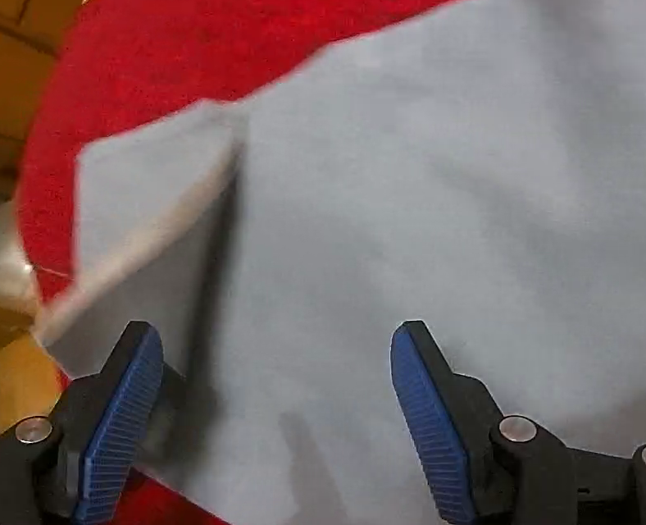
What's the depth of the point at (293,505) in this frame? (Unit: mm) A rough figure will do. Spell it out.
one hundred sixty-six millimetres
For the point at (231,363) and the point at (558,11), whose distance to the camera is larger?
the point at (231,363)
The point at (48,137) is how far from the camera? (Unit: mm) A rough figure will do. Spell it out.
three hundred ninety-eight millimetres
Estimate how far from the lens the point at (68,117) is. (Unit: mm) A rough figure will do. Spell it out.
three hundred seventy millimetres
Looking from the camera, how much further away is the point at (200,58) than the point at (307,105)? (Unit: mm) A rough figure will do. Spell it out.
seventy-six millimetres
